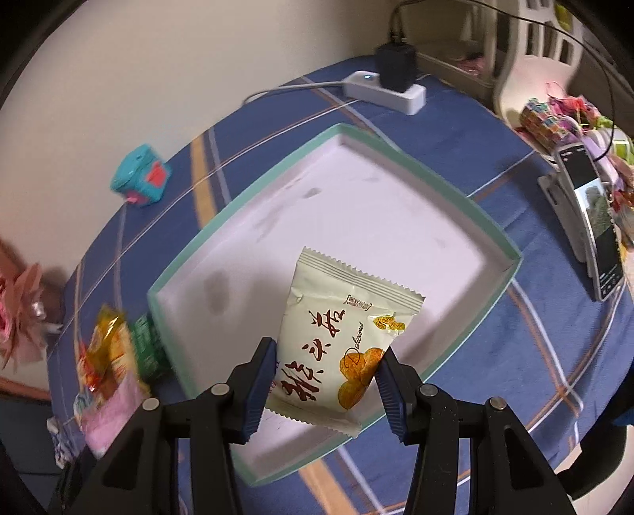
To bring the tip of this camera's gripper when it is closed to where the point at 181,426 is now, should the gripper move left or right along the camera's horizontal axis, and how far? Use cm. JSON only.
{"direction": "left", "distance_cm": 4.9}

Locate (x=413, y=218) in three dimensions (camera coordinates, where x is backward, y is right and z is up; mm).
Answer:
(-213, 86, 56)

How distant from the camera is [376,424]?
170mm

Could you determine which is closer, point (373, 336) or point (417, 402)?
point (417, 402)

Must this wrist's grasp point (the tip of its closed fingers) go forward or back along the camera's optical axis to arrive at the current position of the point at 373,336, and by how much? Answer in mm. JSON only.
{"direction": "back", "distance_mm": 23}

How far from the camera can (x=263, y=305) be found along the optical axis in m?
0.224

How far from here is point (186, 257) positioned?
24.3 cm

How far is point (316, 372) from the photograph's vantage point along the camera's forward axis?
108mm

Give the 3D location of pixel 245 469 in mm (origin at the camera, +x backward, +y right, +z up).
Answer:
(-175, -74, -187)

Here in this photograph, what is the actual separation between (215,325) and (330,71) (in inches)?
18.49

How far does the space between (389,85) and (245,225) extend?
26.1 centimetres

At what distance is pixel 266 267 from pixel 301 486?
8.60 inches

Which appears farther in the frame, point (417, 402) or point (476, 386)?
point (476, 386)

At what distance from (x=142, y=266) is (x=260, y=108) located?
0.325 meters

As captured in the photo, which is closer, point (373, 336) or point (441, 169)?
point (373, 336)

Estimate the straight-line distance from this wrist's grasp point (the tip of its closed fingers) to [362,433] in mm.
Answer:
105

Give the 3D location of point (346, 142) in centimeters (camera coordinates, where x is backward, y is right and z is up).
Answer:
(-25.0, 3.0, 15.7)

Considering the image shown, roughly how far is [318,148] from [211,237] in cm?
15.5

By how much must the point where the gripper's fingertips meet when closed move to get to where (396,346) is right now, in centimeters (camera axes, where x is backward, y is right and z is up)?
(-5.5, 5.9, -1.9)

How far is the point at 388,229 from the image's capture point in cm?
21.6

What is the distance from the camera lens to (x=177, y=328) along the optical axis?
242 mm

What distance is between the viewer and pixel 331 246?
0.224 metres

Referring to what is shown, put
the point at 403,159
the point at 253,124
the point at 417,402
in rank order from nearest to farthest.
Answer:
1. the point at 417,402
2. the point at 403,159
3. the point at 253,124

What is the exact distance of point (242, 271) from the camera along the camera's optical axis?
24.1 centimetres

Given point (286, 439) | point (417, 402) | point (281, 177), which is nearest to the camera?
point (417, 402)

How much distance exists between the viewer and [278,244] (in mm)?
239

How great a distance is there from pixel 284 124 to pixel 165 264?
260 mm
